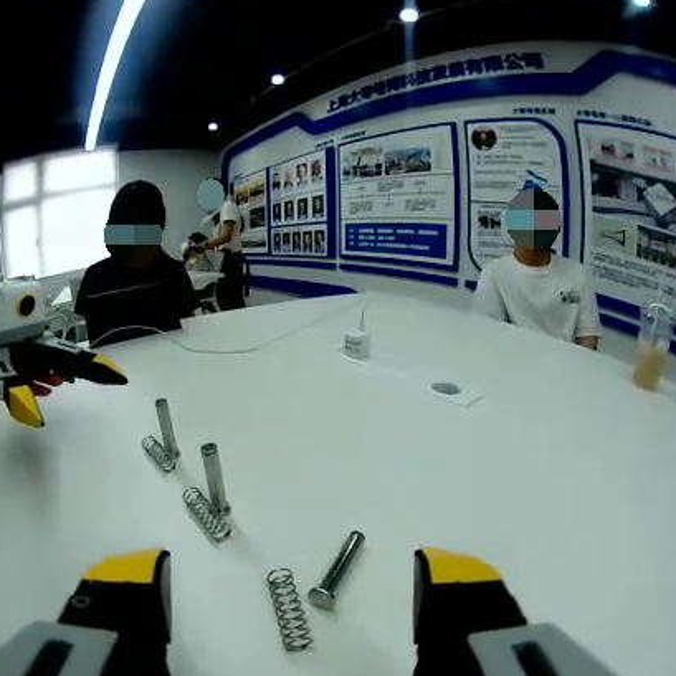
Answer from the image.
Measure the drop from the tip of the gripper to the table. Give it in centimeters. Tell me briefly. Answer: I'd estimate 7.6 cm.
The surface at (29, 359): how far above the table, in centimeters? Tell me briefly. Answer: Its height is 10.9 cm.
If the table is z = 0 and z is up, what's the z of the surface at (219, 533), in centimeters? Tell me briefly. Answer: Its height is 0.0 cm.
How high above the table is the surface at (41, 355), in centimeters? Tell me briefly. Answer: It's 11.2 cm up.
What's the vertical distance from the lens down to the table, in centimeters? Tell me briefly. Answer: It's 18.3 cm up.
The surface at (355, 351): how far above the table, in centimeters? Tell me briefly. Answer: It's 1.6 cm up.
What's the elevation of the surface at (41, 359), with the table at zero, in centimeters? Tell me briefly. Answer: It's 10.7 cm up.
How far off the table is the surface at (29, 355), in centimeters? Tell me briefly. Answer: Its height is 11.3 cm.
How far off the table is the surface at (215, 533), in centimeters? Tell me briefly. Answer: Its height is 0.0 cm.
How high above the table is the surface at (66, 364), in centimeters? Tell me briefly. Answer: It's 10.2 cm up.
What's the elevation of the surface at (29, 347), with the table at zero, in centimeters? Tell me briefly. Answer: It's 12.1 cm up.
